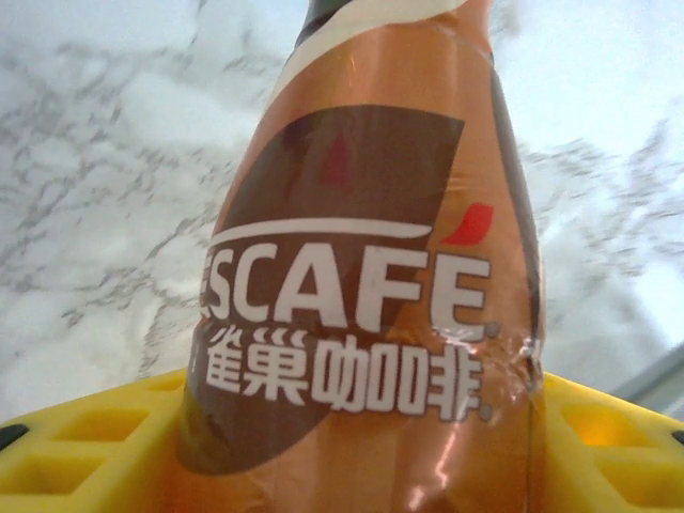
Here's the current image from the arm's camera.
the surface at 193,35 or the brown bottle at 362,278 in front: the brown bottle at 362,278
the surface at 193,35 / the brown bottle at 362,278 distance: 94 millimeters
the surface at 307,214 → the surface at 143,332 length: 68 millimeters
measured depth of the surface at 143,332: 105 millimeters
camera depth of the surface at 42,309: 97 millimeters
